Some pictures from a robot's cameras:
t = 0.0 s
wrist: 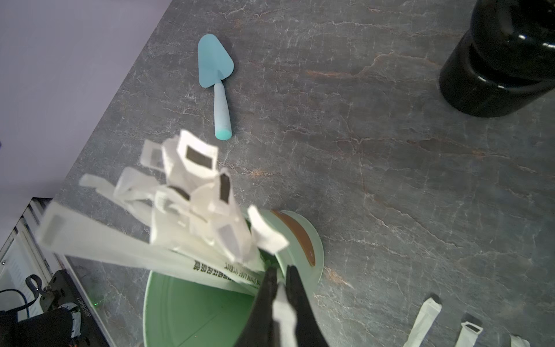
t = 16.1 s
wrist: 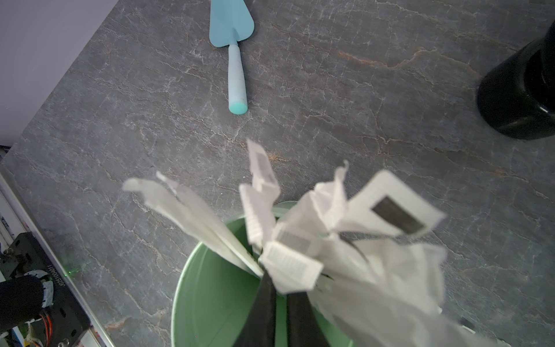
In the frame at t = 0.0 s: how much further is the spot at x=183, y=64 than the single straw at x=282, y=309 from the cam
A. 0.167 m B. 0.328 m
B.
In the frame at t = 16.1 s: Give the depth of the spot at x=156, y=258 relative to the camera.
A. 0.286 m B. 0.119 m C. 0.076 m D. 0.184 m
A.
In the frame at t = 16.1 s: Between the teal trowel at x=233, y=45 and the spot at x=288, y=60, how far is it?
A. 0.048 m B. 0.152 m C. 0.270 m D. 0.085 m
D.
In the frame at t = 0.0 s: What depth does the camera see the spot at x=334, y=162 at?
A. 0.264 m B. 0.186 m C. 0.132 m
A.
